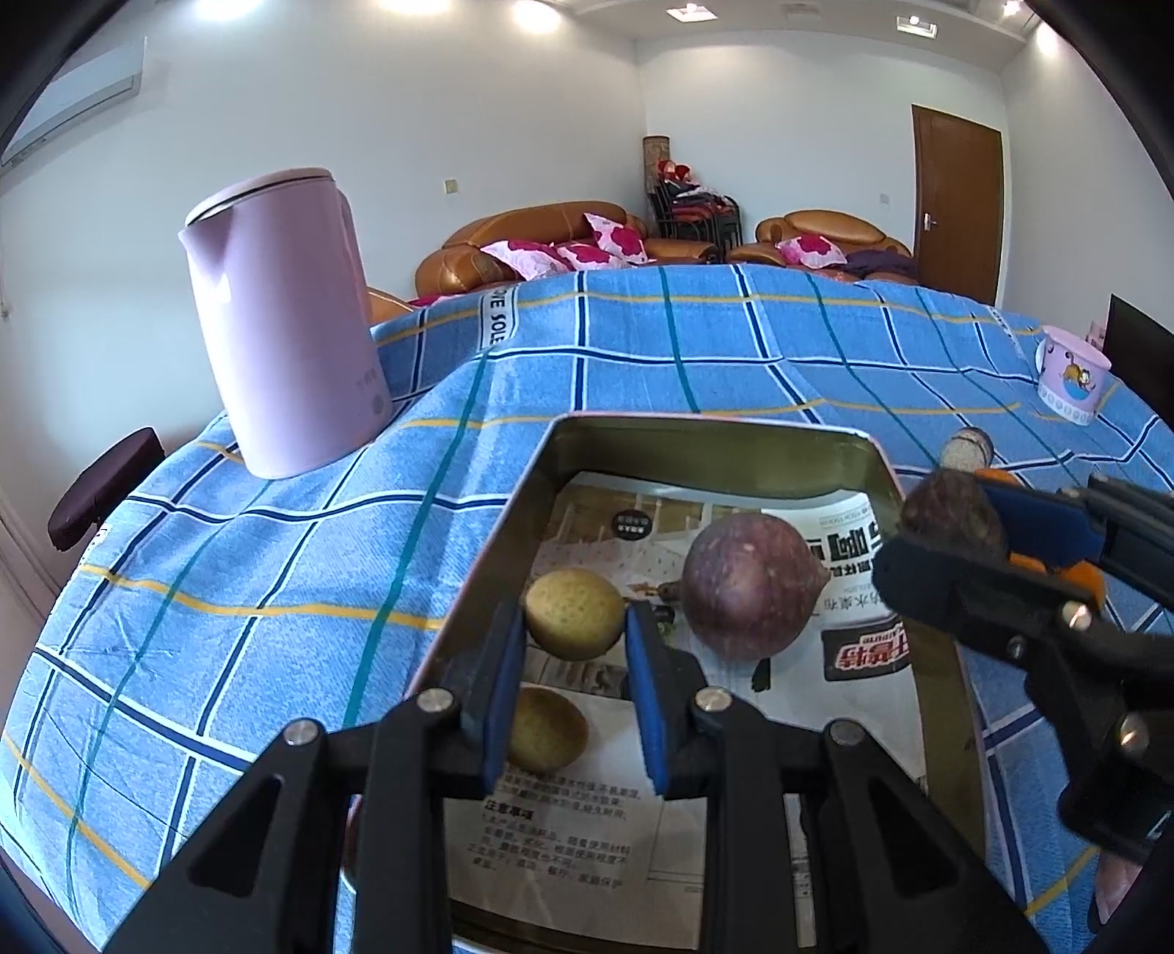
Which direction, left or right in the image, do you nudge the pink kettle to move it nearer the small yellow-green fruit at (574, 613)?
right
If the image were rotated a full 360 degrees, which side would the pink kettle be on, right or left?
left
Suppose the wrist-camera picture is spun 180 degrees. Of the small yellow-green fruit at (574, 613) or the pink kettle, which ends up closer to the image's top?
the small yellow-green fruit
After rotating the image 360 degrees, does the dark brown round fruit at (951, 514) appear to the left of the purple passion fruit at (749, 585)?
no
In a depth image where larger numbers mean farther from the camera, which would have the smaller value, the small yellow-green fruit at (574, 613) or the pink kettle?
the small yellow-green fruit
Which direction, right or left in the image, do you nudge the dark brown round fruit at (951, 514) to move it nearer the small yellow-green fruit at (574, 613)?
left
